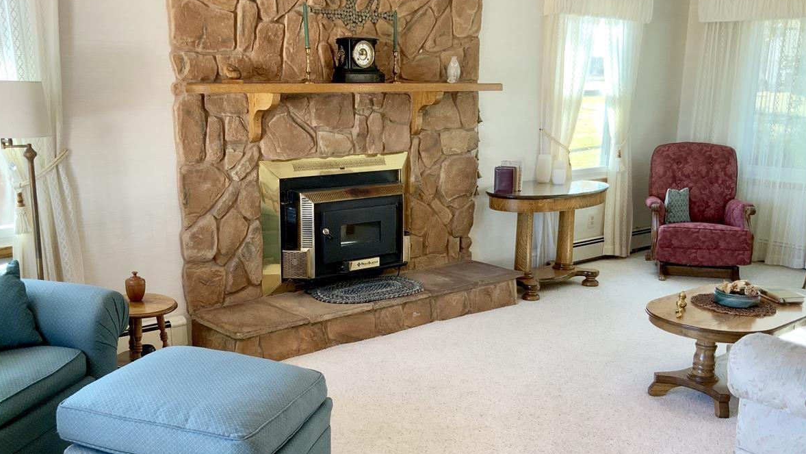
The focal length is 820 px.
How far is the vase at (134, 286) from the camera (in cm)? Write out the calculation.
Edge pixels: (134, 271), (134, 302)
True span: about 14.6 cm
Apparent span = 302 - 271 = 31 px
Distance from the camera = focal length * true span / apparent span = 820 * 14.6 / 31 = 386.2 cm
